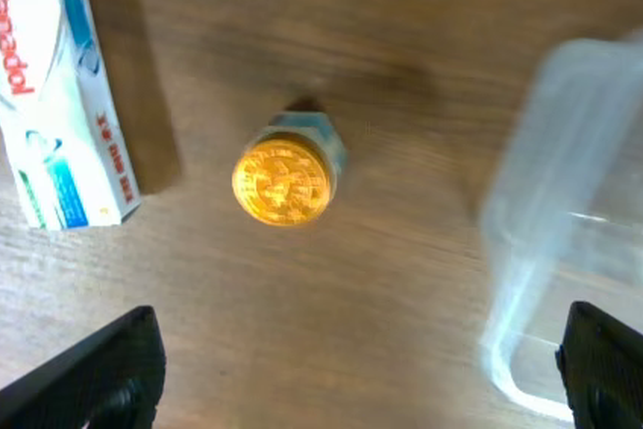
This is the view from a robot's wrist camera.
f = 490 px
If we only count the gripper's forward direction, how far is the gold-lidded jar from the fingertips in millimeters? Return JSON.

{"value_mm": 105}

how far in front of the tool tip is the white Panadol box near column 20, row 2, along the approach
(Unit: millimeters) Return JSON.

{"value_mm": 143}

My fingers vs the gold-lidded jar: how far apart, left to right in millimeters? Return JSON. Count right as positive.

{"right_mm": -30}

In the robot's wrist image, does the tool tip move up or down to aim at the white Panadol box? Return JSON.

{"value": "up"}

